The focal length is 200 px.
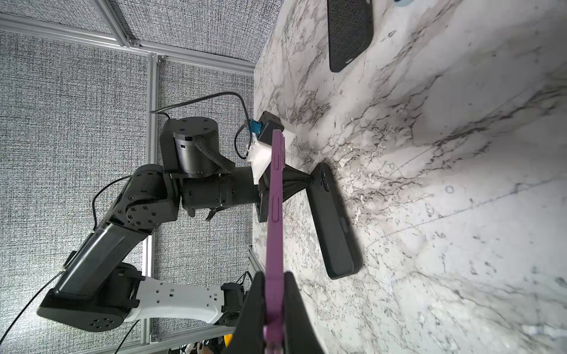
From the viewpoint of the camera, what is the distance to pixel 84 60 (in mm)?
699

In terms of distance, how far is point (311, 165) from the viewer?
0.355 m

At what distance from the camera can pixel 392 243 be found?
0.198 metres

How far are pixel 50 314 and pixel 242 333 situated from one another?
441 mm

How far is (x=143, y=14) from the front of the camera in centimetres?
61.3

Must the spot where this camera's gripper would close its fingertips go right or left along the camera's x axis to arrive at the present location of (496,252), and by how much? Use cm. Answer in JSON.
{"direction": "right", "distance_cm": 14.3}

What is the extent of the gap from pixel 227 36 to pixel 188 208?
65.4 cm

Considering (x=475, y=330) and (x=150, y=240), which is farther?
(x=150, y=240)

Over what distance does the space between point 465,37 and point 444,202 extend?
0.114 metres

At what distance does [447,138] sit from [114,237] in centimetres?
39.3

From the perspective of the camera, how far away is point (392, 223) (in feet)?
0.648

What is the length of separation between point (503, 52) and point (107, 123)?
0.963 metres

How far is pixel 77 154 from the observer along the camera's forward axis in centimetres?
68.8

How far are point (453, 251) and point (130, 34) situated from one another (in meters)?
0.985

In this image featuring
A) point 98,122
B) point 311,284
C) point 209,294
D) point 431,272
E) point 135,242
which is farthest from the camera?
point 98,122

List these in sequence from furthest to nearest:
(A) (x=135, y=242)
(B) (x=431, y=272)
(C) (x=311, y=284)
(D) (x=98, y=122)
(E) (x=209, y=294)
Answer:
(D) (x=98, y=122) → (E) (x=209, y=294) → (C) (x=311, y=284) → (A) (x=135, y=242) → (B) (x=431, y=272)

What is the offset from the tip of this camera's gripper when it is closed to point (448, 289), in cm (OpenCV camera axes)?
(13.4, 3.5, 5.7)

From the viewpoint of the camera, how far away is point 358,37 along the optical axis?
23.4 centimetres

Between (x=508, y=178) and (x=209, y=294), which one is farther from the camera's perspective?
(x=209, y=294)

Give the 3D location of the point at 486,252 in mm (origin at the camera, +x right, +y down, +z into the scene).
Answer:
(140, 51, 131)

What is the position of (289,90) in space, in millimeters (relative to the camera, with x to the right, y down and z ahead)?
(31, -173, 458)

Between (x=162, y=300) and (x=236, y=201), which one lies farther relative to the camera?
(x=162, y=300)

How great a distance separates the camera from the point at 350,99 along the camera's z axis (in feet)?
0.851

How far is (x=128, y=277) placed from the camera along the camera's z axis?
39.1 centimetres

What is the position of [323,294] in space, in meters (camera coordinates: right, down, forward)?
(0.076, 0.183, 0.310)

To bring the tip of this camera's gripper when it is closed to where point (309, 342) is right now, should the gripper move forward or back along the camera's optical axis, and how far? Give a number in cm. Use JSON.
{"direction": "back", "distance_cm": 3.7}

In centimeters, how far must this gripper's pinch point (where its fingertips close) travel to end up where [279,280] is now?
1.7
